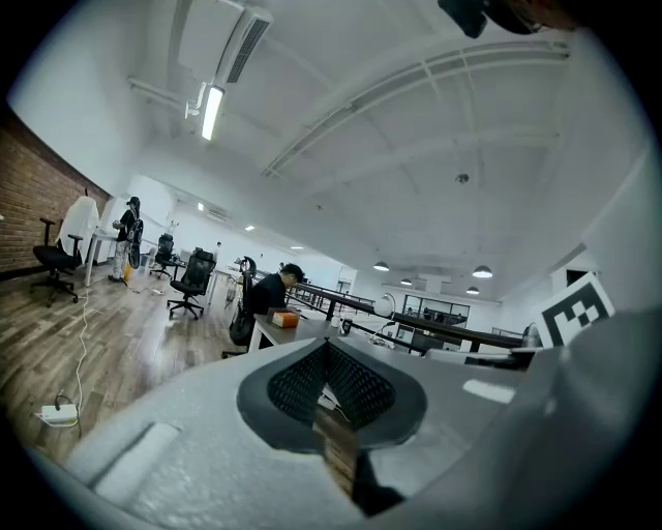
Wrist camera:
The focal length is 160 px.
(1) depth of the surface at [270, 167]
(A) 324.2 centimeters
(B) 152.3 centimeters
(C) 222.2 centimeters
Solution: (A) 324.2 centimeters
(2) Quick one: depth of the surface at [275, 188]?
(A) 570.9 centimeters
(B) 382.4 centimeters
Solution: (B) 382.4 centimeters
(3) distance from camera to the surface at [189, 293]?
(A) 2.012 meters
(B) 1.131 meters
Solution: (A) 2.012 meters
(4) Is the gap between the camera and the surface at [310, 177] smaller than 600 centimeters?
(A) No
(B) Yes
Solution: (B) Yes
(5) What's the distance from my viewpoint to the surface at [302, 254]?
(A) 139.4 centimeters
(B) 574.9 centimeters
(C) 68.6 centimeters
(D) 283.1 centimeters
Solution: (B) 574.9 centimeters
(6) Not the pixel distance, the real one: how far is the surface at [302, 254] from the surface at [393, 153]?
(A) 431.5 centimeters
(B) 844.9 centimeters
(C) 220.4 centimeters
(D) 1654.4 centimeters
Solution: (A) 431.5 centimeters
